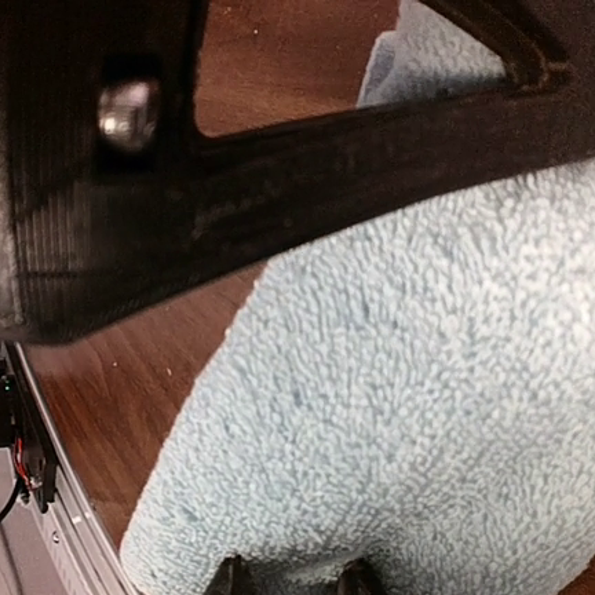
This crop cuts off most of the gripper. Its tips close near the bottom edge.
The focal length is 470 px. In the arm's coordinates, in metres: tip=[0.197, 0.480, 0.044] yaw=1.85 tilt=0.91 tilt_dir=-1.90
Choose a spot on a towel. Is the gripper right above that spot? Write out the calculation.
Towel: at (453, 389)
Going straight down, the gripper lands at: (295, 577)
Error right in the image ≈ 0.033 m
Error up in the image ≈ 0.043 m
Image right, in the arm's axes = (cos(yaw), sin(yaw)) = (cos(1.85), sin(1.85)) = (-0.276, 0.961)
Image up, in the arm's axes = (-sin(yaw), cos(yaw)) = (-0.961, -0.276)
Move = error right × image right + error up × image up = 0.033 × (-0.276, 0.961) + 0.043 × (-0.961, -0.276) = (-0.050, 0.020) m
New position = tip + move = (0.197, 0.480) + (-0.050, 0.020) = (0.147, 0.500) m
Length of the move = √((-0.050)² + 0.020²) = 0.054 m
Lined up (within 0.02 m)? 0.054 ≥ 0.02, so no
